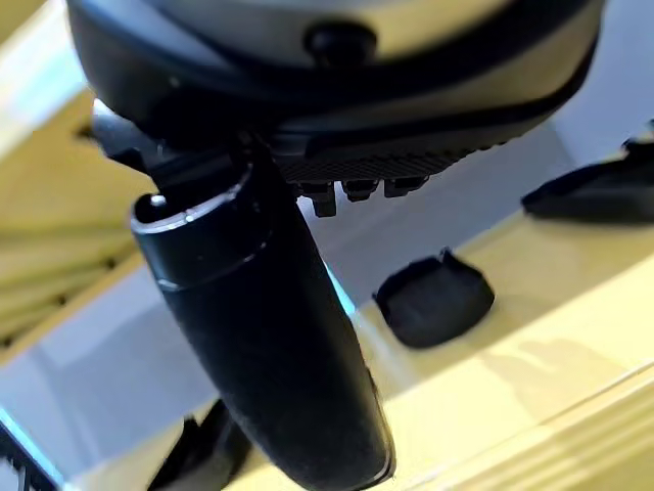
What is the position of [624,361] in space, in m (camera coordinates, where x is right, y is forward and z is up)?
(0.223, 0.228, -0.079)

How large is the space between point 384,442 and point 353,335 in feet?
0.12

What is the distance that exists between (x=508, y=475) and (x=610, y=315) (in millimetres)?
168

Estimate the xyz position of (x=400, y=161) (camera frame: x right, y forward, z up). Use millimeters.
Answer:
(17, 70, 21)

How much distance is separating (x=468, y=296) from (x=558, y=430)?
176 mm

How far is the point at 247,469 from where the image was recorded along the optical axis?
383mm

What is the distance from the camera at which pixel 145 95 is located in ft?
0.16

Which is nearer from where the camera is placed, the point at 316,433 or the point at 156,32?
the point at 156,32

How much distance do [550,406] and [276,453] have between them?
0.822ft

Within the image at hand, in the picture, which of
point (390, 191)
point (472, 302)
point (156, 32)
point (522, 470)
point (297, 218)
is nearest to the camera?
point (156, 32)

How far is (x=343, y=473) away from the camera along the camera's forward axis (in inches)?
3.28

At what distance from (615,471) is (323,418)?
0.26m

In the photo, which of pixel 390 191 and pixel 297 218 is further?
pixel 390 191

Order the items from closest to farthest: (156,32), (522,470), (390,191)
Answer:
(156,32)
(390,191)
(522,470)

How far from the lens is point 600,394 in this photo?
219 mm

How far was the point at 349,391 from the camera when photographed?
0.08 meters

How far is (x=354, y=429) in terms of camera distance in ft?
0.26

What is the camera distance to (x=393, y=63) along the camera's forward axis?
47 millimetres

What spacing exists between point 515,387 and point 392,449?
228mm

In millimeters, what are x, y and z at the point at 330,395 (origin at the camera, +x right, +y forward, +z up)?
(1, 73, -33)

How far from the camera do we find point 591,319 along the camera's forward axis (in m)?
0.28

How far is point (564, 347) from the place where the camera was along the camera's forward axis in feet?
0.89
